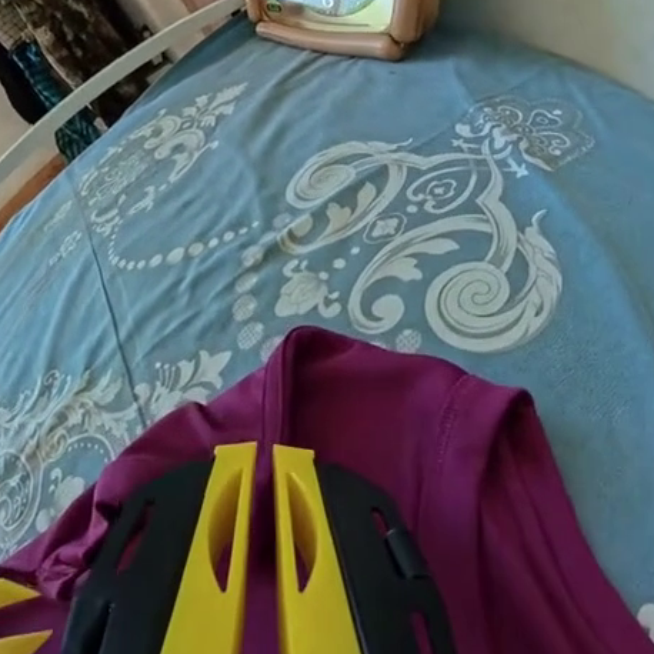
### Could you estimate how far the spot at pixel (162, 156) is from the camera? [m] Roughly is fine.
0.52 meters

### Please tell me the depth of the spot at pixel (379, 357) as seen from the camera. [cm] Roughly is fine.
23 centimeters

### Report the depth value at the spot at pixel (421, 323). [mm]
259 millimeters

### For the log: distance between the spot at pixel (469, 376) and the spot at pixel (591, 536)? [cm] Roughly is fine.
10 centimeters

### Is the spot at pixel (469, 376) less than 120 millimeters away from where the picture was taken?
no

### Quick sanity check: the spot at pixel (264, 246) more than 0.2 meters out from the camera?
yes

